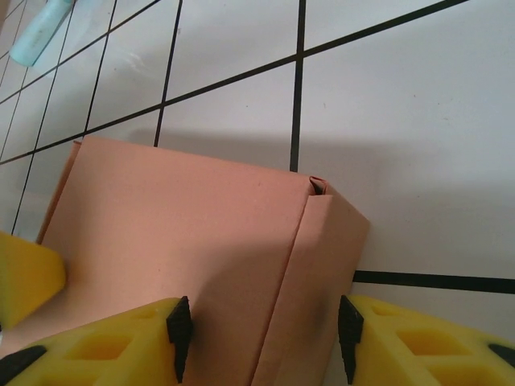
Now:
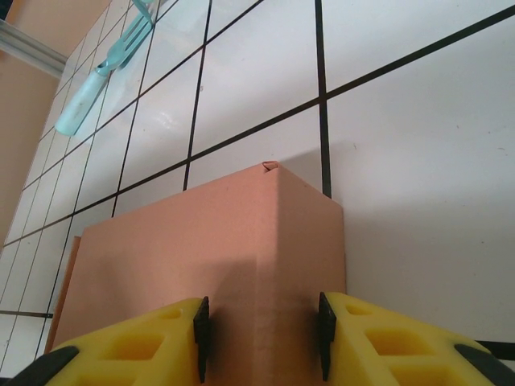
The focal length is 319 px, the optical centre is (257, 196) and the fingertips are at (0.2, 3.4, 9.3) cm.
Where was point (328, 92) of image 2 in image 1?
[305, 51]
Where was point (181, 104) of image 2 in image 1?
[155, 47]
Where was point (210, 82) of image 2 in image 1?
[188, 24]
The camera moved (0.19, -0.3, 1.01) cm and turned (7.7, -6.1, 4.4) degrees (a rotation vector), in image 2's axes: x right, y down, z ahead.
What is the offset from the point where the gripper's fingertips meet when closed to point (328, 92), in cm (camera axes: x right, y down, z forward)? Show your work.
In image 1: (305, 51)
Lens distortion: small
Without the rotation = (305, 51) rotated by (-7.7, 6.1, -4.4) degrees = (328, 93)
Shift in y = 93 - 92 = 1 px, too small to triangulate
Depth ≈ 14.3 cm
Right of the camera = (x - centre x) · depth / focal length = (328 - 257) · 14.3 / 319 = 3.2 cm
Down from the camera = (y - centre y) · depth / focal length = (92 - 196) · 14.3 / 319 = -4.7 cm
Offset = (right, down, depth) - fingertips = (3.2, -4.7, 14.3) - (0.2, 3.4, 9.3) = (3.0, -8.1, 5.0) cm
Between the fingers? no
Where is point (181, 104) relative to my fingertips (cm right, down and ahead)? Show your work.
In image 1: (155, 47)
Lens distortion: small
Without the rotation = (155, 47) rotated by (-7.7, 6.1, -4.4) degrees = (187, 106)
Shift in x = 187 - 181 = 6 px, too small to triangulate
Depth ≈ 23.8 cm
Right of the camera = (x - centre x) · depth / focal length = (181 - 257) · 23.8 / 319 = -5.7 cm
Down from the camera = (y - centre y) · depth / focal length = (104 - 196) · 23.8 / 319 = -6.9 cm
Offset = (right, down, depth) - fingertips = (-5.7, -6.9, 23.8) - (0.2, 3.4, 9.3) = (-5.9, -10.3, 14.5) cm
Between the fingers? no
